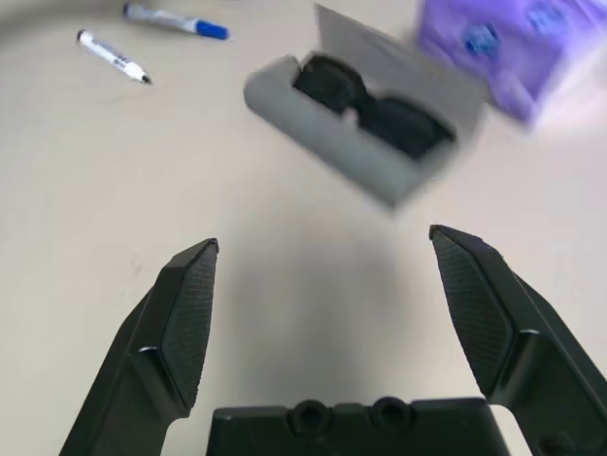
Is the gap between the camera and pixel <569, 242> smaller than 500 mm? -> Yes.
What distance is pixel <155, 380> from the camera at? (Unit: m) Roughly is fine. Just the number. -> 0.08
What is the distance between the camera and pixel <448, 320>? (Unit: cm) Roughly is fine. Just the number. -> 21
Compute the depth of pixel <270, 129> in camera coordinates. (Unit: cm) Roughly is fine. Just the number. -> 30
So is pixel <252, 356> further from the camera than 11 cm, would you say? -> Yes.
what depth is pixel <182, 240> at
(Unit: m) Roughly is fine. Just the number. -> 0.24
